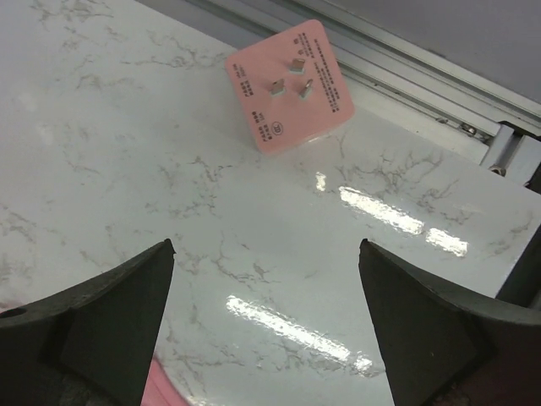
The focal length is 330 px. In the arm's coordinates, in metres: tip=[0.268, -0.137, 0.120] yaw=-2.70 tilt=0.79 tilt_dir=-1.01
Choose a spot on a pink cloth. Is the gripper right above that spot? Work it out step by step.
Pink cloth: pixel (161, 393)
Where the gripper would land: (281, 218)
Gap right in the image ≈ -0.102 m
Gap up in the image ≈ -0.150 m
Image right, in the arm's axes = (cos(yaw), sin(yaw)) = (cos(-2.70), sin(-2.70)) = (-0.904, -0.427)
Image up, in the arm's axes = (-sin(yaw), cos(yaw)) = (0.427, -0.904)
Move = gap right × image right + gap up × image up = -0.102 × (-0.904, -0.427) + (-0.150) × (0.427, -0.904) = (0.028, 0.179) m
New position = tip + move = (0.268, -0.137) + (0.028, 0.179) = (0.296, 0.042) m
Distance to move = √(0.028² + 0.179²) = 0.181 m
Lined up (within 0.02 m)? 0.181 ≥ 0.02, so no
